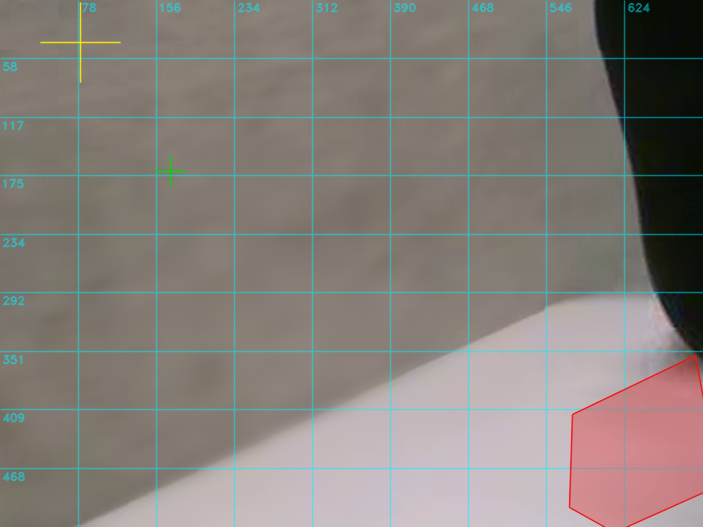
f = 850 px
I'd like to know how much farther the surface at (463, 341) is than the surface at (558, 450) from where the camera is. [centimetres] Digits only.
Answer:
31.7
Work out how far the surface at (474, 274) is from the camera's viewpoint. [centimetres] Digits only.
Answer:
88.3
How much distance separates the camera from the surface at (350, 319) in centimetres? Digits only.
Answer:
78.6
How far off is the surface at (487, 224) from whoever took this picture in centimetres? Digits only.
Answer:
89.7
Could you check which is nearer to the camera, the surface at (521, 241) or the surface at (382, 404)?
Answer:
surface at (382, 404)
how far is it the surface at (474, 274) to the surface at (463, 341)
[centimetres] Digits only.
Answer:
7.0
